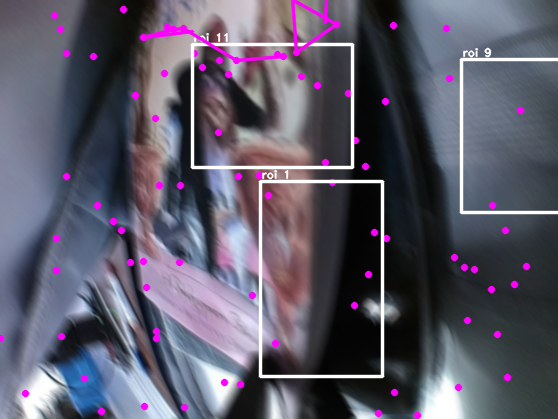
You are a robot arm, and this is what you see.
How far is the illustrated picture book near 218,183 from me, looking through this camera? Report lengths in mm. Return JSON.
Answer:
{"answer_mm": 94}
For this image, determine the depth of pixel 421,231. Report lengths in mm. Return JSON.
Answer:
{"answer_mm": 80}
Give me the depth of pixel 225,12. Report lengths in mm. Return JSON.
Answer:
{"answer_mm": 80}
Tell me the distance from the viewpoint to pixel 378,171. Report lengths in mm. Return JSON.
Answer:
{"answer_mm": 83}
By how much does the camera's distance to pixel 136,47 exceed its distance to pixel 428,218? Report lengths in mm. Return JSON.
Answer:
{"answer_mm": 42}
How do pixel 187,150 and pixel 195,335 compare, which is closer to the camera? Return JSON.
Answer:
{"answer": "pixel 187,150"}
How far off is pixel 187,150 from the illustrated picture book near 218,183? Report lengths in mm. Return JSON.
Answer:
{"answer_mm": 22}
